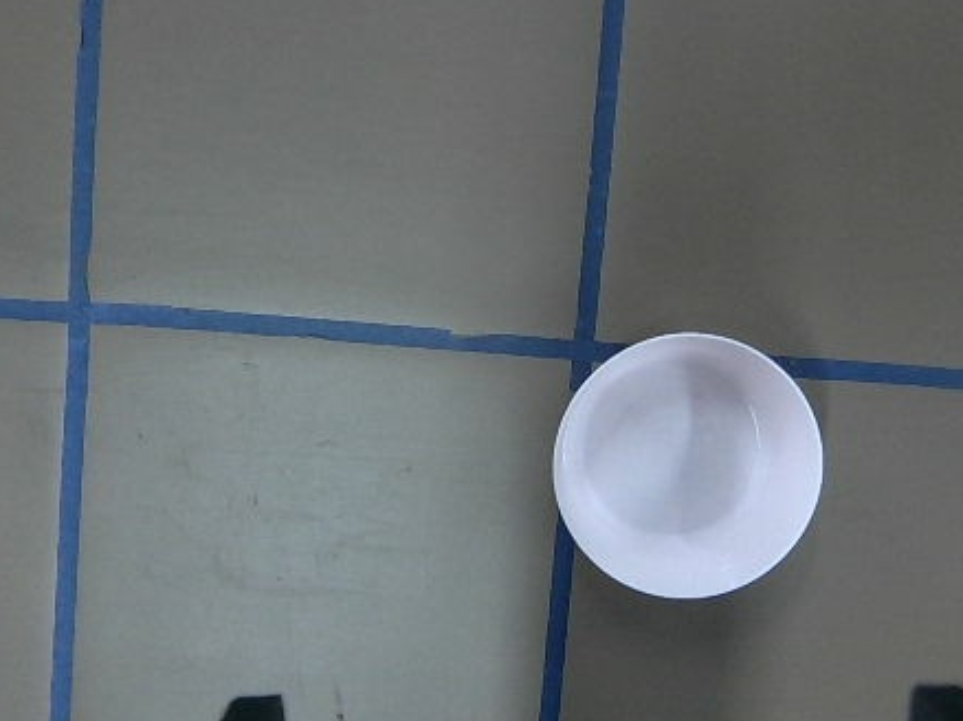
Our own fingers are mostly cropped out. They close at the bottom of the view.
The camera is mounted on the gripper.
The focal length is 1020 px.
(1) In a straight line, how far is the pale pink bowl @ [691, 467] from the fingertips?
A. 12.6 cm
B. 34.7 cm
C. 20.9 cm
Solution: B.
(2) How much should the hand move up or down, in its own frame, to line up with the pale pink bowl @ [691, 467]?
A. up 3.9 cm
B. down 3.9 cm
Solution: B.
